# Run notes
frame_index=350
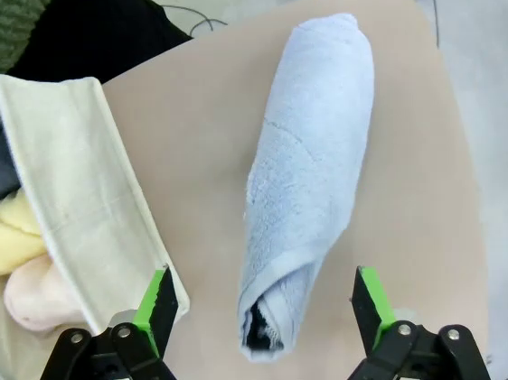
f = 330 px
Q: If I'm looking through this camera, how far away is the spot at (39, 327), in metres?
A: Approx. 0.313 meters.
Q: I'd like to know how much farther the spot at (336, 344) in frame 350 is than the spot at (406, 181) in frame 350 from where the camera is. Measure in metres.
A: Approx. 0.044 meters.
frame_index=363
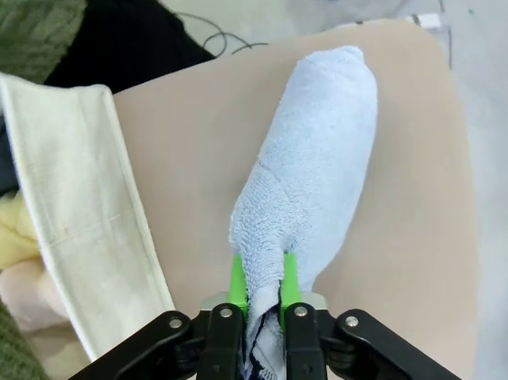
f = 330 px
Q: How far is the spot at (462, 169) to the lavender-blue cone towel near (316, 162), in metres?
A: Approx. 0.204 meters.
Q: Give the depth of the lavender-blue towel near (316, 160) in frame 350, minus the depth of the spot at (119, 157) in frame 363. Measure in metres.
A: -0.125 meters.
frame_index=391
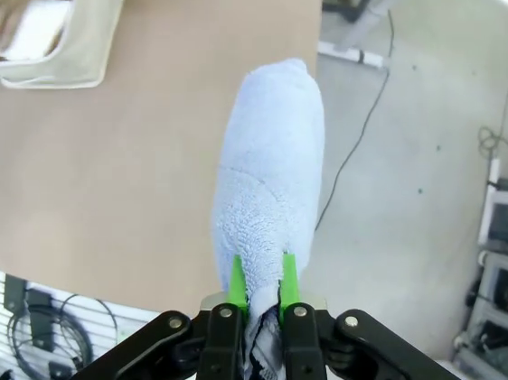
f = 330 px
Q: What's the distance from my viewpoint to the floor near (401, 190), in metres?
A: Approx. 1.463 meters.
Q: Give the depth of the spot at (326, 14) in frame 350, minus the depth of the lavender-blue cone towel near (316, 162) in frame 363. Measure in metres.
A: 0.107 meters.
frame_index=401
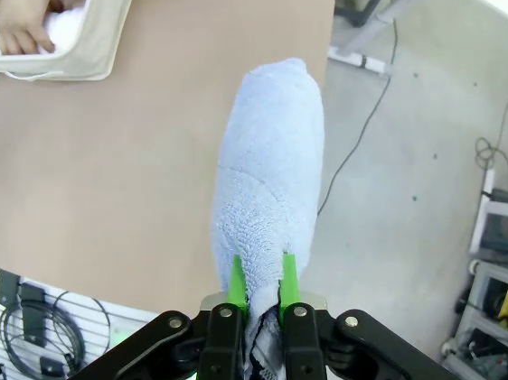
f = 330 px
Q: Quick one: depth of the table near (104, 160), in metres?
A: Approx. 0.456 meters.
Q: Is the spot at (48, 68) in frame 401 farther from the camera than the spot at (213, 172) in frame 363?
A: Yes.
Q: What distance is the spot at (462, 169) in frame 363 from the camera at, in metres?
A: Approx. 0.274 meters.
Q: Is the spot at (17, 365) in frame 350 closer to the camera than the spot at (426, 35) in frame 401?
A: Yes.
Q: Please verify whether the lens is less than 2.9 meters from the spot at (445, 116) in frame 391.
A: Yes.
